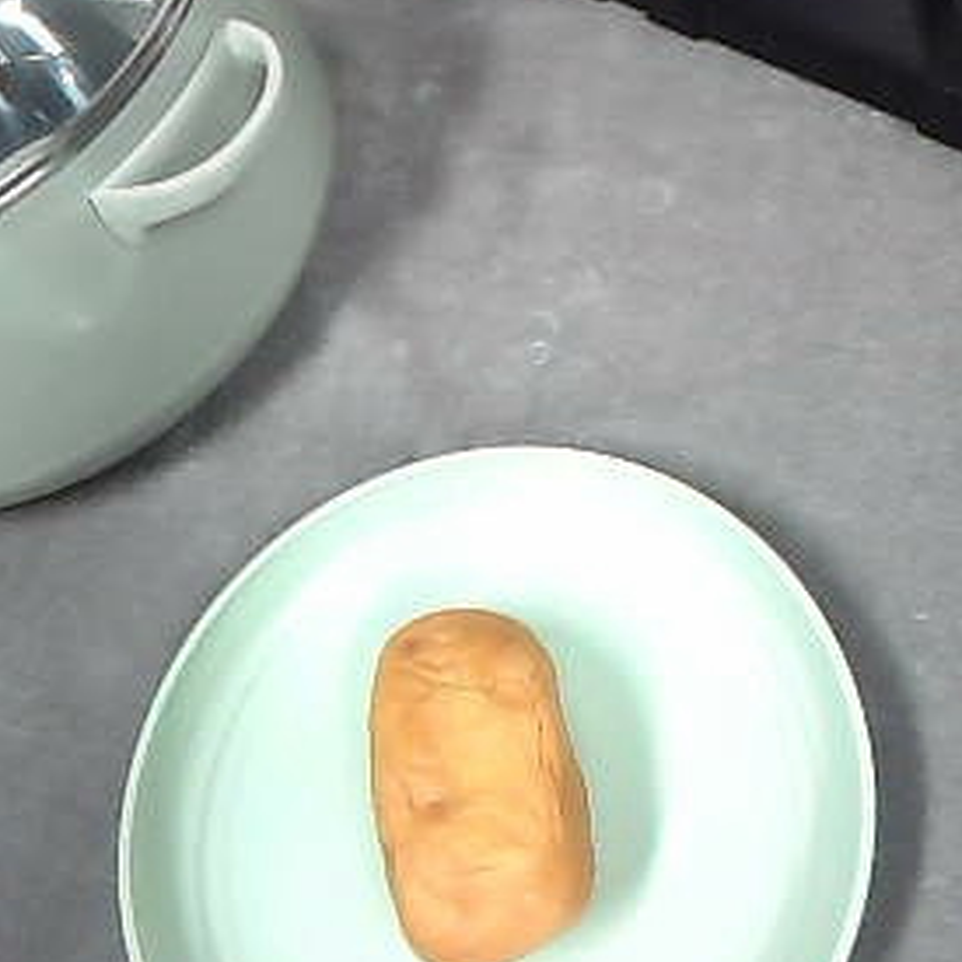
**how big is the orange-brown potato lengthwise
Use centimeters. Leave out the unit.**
8.5

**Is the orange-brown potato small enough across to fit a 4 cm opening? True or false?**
False

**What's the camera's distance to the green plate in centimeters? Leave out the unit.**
42.2

